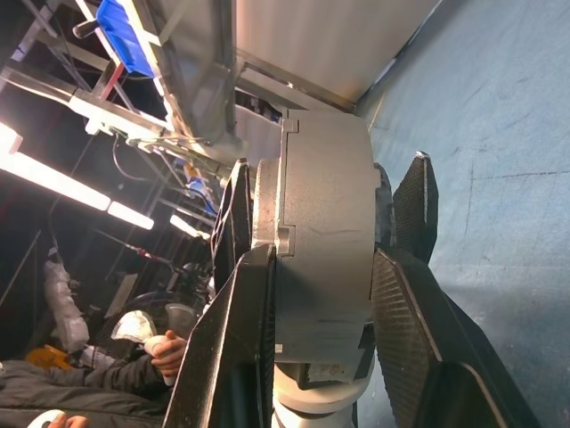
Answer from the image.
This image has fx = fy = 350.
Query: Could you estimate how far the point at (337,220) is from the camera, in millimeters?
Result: 92 millimeters
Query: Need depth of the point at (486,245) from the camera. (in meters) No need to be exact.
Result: 0.22 meters
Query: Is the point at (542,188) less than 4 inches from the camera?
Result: no
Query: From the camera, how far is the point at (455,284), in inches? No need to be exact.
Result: 9 inches
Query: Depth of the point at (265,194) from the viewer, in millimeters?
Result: 108 millimeters
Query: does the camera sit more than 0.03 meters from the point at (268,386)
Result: yes
